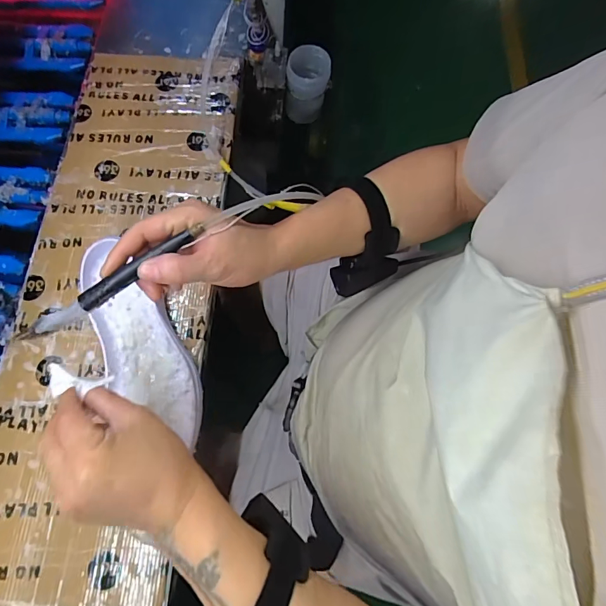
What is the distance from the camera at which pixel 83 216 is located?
1.708 ft

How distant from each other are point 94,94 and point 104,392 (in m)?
0.48

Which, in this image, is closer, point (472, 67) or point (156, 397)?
point (156, 397)

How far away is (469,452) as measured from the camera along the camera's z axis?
9.81 inches

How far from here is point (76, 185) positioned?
52.7cm

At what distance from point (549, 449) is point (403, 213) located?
25.4cm

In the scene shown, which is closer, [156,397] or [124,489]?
[124,489]

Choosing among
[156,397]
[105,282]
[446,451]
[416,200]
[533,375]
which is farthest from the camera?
[156,397]

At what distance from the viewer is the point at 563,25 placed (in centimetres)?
145.4

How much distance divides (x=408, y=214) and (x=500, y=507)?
0.26 metres

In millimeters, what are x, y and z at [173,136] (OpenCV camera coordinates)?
(-186, -240, 557)

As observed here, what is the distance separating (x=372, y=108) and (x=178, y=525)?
1.34 metres

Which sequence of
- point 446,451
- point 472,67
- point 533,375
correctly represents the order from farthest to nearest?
point 472,67
point 446,451
point 533,375

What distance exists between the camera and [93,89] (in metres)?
0.57

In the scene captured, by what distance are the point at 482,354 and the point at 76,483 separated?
27.3 cm

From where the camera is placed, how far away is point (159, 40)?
0.60m

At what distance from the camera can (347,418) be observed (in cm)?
37.8

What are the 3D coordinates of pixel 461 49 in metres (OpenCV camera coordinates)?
(0.555, -0.898, 1.446)

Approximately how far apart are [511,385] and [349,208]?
0.680 feet

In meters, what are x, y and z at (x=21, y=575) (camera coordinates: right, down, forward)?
(-0.288, 0.274, 0.435)

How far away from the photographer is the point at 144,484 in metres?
0.30

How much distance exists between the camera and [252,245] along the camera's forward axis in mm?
333

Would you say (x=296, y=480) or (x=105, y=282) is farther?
(x=296, y=480)
